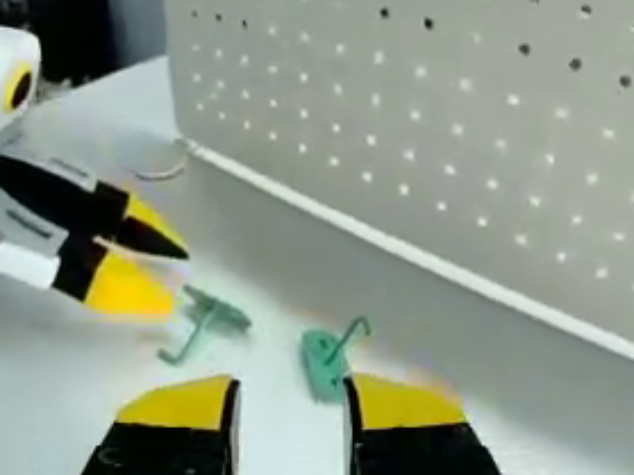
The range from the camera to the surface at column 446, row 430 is 9 cm.
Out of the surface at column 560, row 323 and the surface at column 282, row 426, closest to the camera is the surface at column 282, row 426.
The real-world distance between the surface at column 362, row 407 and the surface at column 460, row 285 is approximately 21 cm.
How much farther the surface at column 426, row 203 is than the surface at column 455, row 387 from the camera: 4 cm.
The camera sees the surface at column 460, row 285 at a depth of 30 cm.
